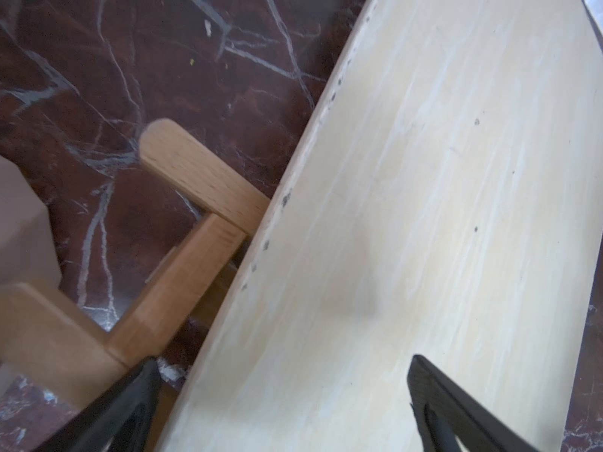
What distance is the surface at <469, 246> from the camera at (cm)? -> From the viewpoint of this photo, the surface at <469, 246> is 15.7 cm away.
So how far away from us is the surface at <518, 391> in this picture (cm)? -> The camera is separated from the surface at <518, 391> by 19.9 cm.
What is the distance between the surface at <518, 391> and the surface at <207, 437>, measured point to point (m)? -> The real-world distance between the surface at <518, 391> and the surface at <207, 437> is approximately 0.226 m.
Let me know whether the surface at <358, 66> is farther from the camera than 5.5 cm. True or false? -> True.
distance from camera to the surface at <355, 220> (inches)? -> The distance between the lens and the surface at <355, 220> is 4.6 in.
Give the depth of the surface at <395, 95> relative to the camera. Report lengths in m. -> From the viewpoint of this photo, the surface at <395, 95> is 0.126 m away.
